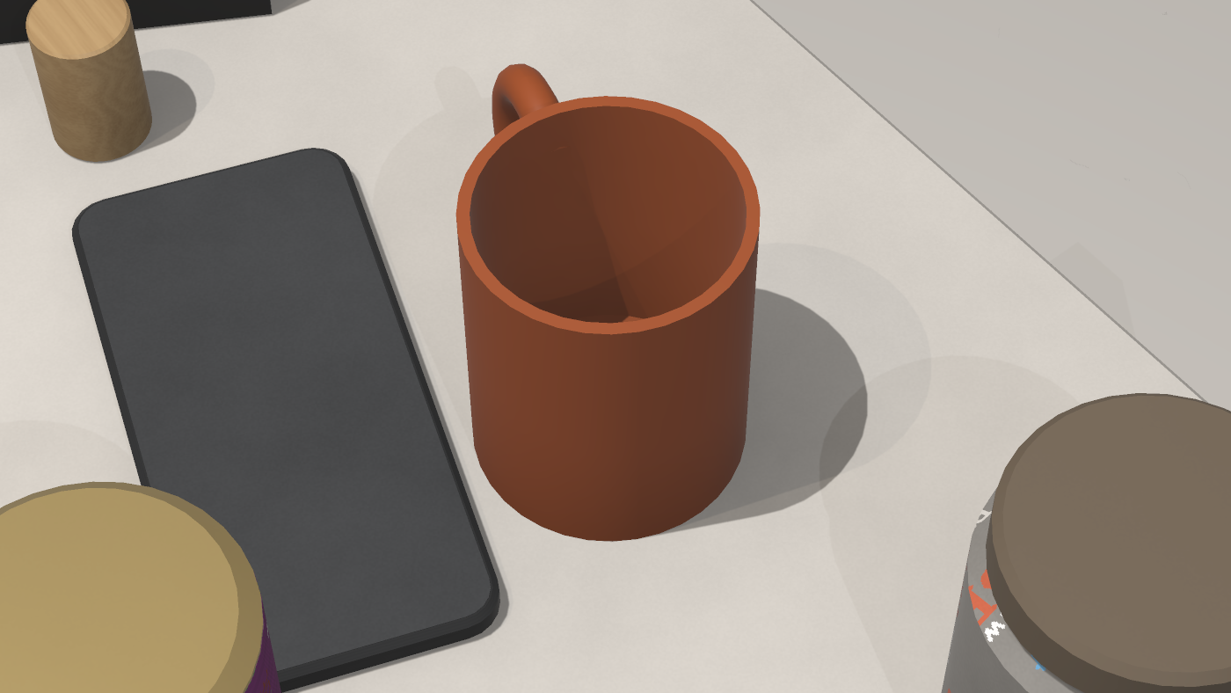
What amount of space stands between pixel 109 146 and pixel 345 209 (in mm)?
67

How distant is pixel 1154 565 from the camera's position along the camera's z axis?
54.2 centimetres

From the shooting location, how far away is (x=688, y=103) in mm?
741

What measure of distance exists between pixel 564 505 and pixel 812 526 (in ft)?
0.200

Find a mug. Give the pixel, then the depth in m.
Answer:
(606,254), 0.675 m

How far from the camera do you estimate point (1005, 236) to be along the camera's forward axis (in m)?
0.715

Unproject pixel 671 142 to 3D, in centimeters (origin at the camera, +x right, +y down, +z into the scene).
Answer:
(1.3, -4.7, 63.6)

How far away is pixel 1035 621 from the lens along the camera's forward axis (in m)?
0.537

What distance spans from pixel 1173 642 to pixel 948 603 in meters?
0.122

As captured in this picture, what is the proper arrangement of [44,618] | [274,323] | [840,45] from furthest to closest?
[840,45], [274,323], [44,618]

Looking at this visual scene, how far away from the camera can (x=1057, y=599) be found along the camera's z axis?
1.764 feet

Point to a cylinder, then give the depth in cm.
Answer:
(90, 76), 70.2 cm

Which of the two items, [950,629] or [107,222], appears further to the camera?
[107,222]

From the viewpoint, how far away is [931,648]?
2.113ft

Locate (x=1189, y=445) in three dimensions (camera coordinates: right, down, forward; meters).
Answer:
(0.116, 0.020, 0.559)

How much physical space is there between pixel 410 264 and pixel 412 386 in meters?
0.045

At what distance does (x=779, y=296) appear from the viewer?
0.704 meters

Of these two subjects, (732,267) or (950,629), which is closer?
(732,267)

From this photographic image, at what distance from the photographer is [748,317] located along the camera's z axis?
0.626 metres
